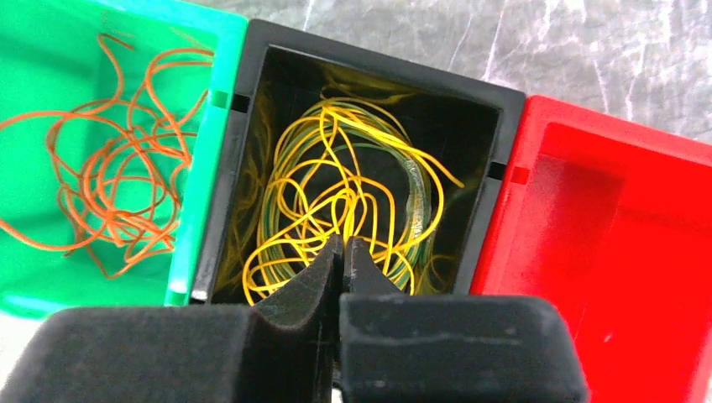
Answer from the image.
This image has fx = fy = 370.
distance camera to pixel x=313, y=153 (mm): 222
distance camera to pixel x=430, y=56 (mm): 227
distance camera to pixel x=533, y=232 (mm): 238
